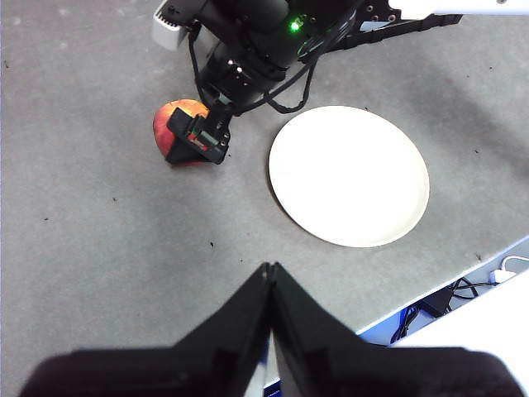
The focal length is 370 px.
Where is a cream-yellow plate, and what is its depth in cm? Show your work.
Location: (349, 175)
Edge pixels: (274, 139), (422, 214)
Size in pixels = √((422 − 274)² + (214 − 139)²) = 166 px
Real size ≈ 20.3 cm
Distance = focal length × real size ÷ size in pixels = 370 × 20.3 ÷ 166 = 45.2 cm
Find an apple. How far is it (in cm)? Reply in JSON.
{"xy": [162, 131], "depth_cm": 42.0}
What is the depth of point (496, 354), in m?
0.416
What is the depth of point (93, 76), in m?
0.515
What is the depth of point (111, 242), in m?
0.413
